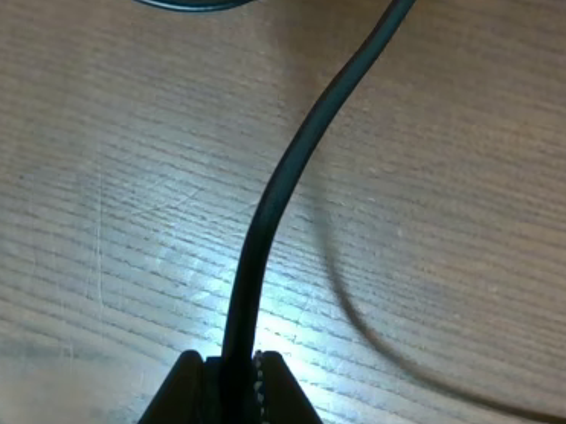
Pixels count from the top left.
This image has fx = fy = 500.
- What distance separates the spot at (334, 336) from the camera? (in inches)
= 8.1
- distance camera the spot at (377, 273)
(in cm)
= 19.7
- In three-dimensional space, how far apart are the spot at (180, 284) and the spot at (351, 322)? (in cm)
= 7.1
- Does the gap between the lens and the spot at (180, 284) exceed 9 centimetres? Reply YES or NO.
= YES.
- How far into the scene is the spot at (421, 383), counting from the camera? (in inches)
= 8.3
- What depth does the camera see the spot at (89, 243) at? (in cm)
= 19.6
